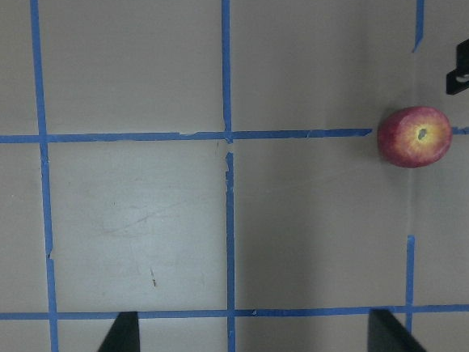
remaining stroke from the jaw tips to the lighter red apple at column 415, row 135: 27.4 cm
sideways alignment to the lighter red apple at column 415, row 135: Right 20.3 cm
the lighter red apple at column 415, row 135 offset above or below gripper aim (wrist camera): Up 8.1 cm
